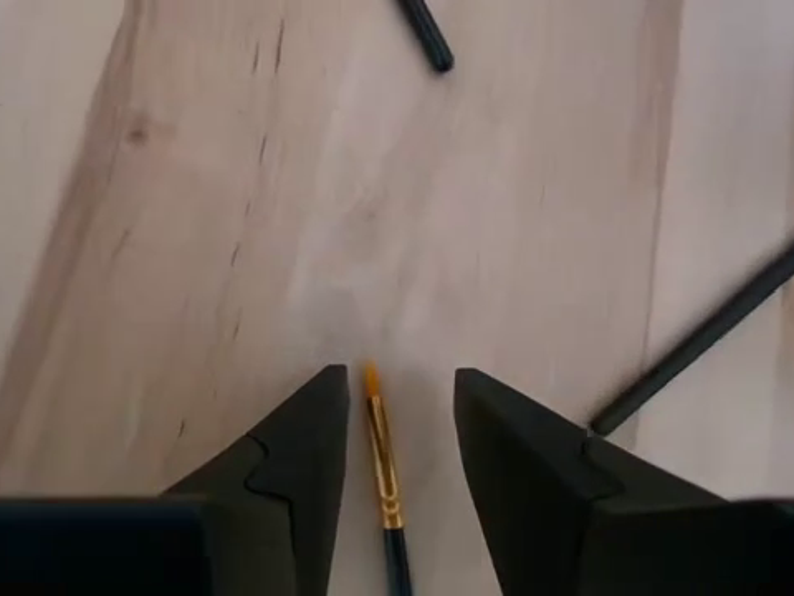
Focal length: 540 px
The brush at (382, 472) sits 2 centimeters from the gripper's fingertips.
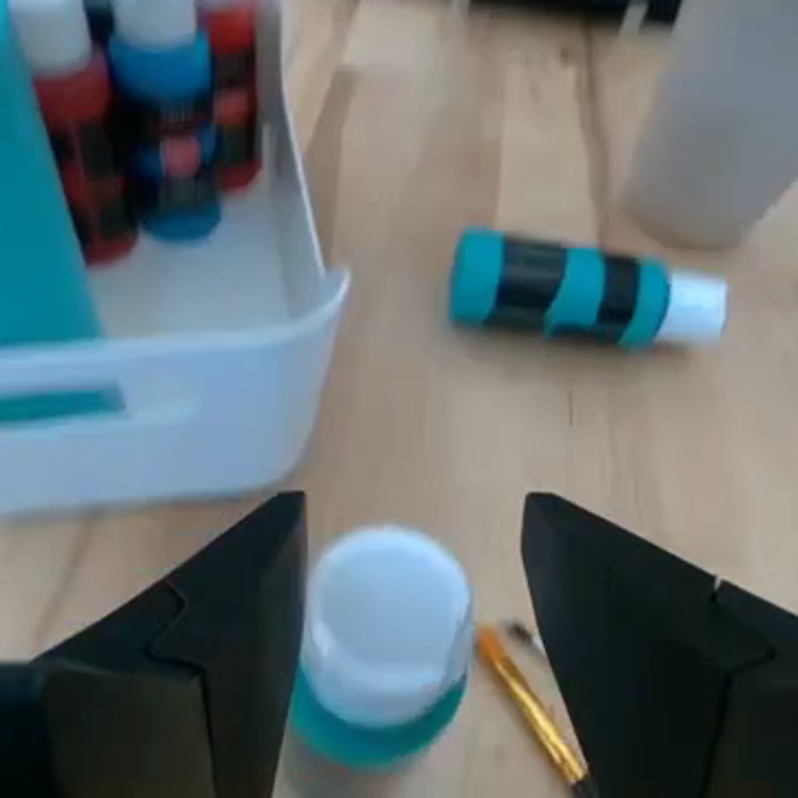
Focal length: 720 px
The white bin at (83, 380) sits 9 centimeters from the gripper's fingertips.
